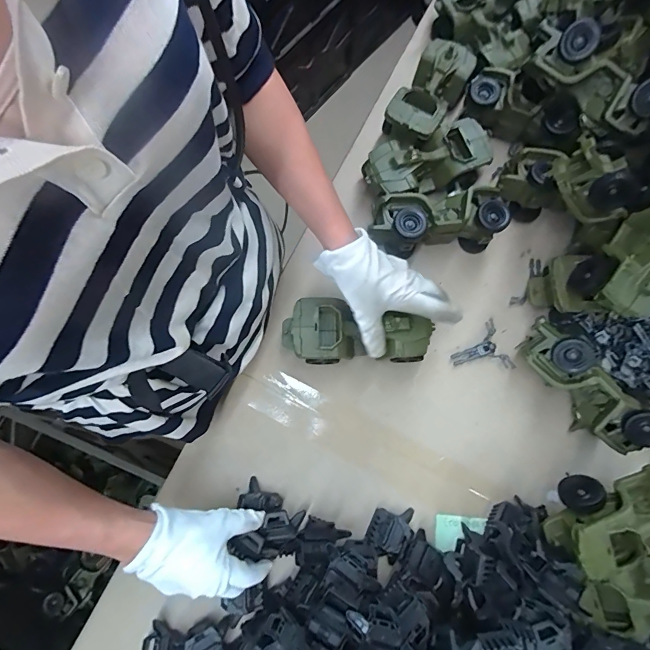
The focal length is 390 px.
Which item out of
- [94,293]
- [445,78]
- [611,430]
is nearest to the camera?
[94,293]

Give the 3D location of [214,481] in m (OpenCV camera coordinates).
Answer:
(-0.141, 0.201, 0.499)

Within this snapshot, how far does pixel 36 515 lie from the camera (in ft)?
1.099

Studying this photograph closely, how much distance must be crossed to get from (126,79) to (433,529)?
1.779ft

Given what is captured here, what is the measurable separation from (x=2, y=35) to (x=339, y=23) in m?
1.378

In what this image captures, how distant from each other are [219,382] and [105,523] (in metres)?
0.180

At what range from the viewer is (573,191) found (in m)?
0.469

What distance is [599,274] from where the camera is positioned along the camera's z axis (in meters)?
0.464

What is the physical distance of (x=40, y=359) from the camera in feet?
0.655

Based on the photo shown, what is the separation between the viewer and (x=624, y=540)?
0.415 meters

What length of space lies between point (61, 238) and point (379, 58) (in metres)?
1.615

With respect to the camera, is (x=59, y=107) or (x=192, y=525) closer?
(x=59, y=107)

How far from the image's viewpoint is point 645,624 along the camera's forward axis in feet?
1.369

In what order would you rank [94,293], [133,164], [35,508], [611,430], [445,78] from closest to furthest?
1. [133,164]
2. [94,293]
3. [35,508]
4. [611,430]
5. [445,78]

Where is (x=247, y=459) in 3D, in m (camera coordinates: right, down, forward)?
(-0.102, 0.176, 0.513)

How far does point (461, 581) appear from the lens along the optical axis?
0.447 m

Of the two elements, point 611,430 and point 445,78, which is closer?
point 611,430

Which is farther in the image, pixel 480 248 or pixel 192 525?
pixel 480 248

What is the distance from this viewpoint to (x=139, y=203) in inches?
8.44

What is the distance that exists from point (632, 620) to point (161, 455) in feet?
3.198

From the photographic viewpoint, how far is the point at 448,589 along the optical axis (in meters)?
0.471

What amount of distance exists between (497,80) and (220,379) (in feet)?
1.887

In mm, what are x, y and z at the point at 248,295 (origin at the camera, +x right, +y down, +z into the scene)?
(-77, -30, 393)
